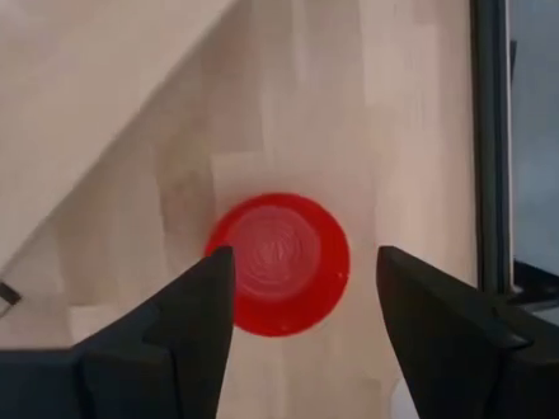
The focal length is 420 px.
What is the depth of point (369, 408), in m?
0.407
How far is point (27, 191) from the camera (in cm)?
22.1
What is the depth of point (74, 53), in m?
0.217
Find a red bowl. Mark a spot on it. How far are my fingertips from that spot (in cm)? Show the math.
Where the fingertips would meet: at (302, 271), depth: about 10.9 cm
Red bowl: at (285, 238), depth: about 37.1 cm
Ahead = object depth - fingertip depth = 37.1 - 10.9 = 26.2 cm
Right of the fingertips: about 1.0 cm
Down from the fingertips: about 1.5 cm
Distance = sqrt(ahead^2 + right^2 + down^2) = sqrt(26.2^2 + 1.0^2 + 1.5^2) = 26.3 cm
